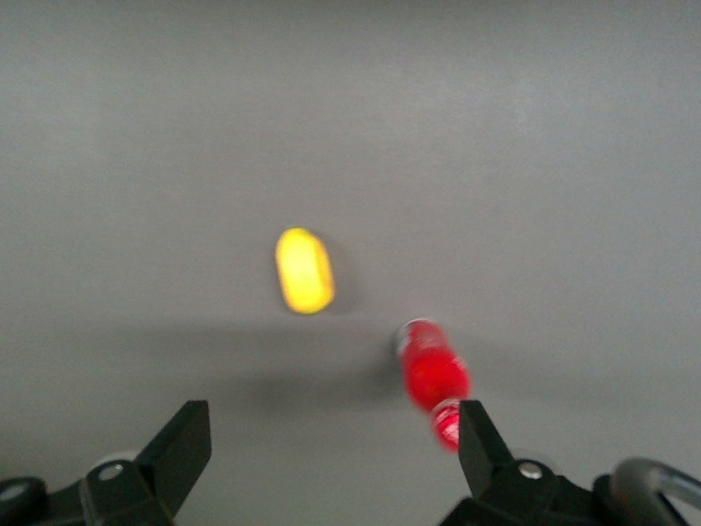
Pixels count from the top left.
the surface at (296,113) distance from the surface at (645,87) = 0.350 meters
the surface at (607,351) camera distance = 0.452 meters
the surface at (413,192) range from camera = 0.429 meters
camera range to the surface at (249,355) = 0.448 meters
